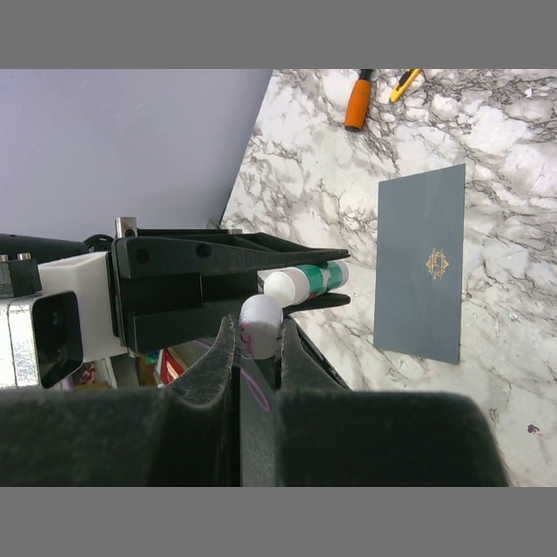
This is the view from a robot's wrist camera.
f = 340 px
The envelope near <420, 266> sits 16.1 inches from the camera.
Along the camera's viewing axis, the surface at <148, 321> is 7.1 inches out.
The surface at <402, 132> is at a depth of 17.0 inches.
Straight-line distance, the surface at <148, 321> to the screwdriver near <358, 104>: 16.6 inches.
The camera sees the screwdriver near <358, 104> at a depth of 18.1 inches.
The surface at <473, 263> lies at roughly 14.3 inches from the camera.
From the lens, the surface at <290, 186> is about 23.7 inches away.
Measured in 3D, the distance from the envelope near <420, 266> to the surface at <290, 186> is 11.4 inches.
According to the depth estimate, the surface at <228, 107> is 27.3 inches from the camera.
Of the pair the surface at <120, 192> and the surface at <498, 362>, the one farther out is the surface at <120, 192>.
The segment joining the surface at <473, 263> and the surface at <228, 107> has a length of 22.3 inches.
